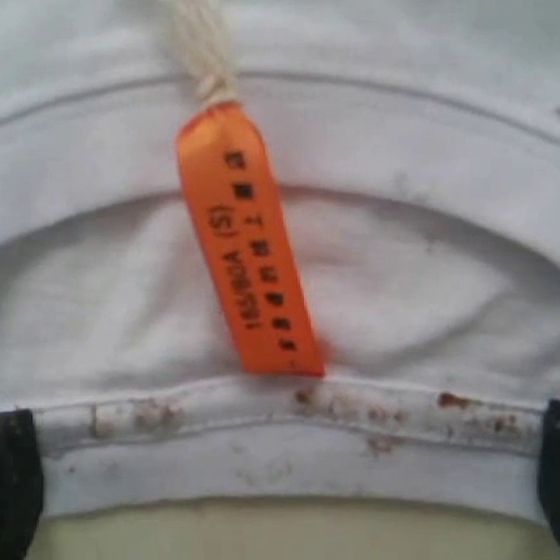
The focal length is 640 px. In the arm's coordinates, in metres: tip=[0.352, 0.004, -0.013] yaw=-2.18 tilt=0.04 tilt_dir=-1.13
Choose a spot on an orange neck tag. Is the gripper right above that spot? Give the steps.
Orange neck tag: pixel (248, 239)
Where the gripper would land: (289, 449)
Gap right in the picture: about -0.007 m
Gap up in the picture: about 0.044 m
Picture right, in the arm's axes = (cos(yaw), sin(yaw)) = (cos(-2.18), sin(-2.18)) = (-0.572, -0.820)
Picture up, in the arm's axes = (-sin(yaw), cos(yaw)) = (0.820, -0.572)
Move = gap right * picture right + gap up * picture up = -0.007 * (-0.572, -0.820) + 0.044 * (0.820, -0.572) = (0.040, -0.019) m
Target = tip + move = (0.352, 0.004) + (0.040, -0.019) = (0.392, -0.015) m
Length of the move = sqrt(0.040^2 + (-0.019)^2) = 0.044 m
Lined up (within 0.02 m)? 0.044 >= 0.02, so no
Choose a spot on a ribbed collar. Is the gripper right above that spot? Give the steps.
Ribbed collar: pixel (298, 443)
Where the gripper would land: (289, 449)
Gap right in the picture: about 0.001 m
Gap up in the picture: about 0.001 m
Picture right, in the arm's axes = (cos(yaw), sin(yaw)) = (cos(-2.18), sin(-2.18)) = (-0.572, -0.820)
Picture up, in the arm's axes = (-sin(yaw), cos(yaw)) = (0.820, -0.572)
Move = gap right * picture right + gap up * picture up = 0.001 * (-0.572, -0.820) + 0.001 * (0.820, -0.572) = (0.000, -0.001) m
Target = tip + move = (0.352, 0.004) + (0.000, -0.001) = (0.352, 0.003) m
Length of the move = sqrt(0.000^2 + (-0.001)^2) = 0.001 m
Lined up (within 0.02 m)? 0.001 < 0.02, so yes
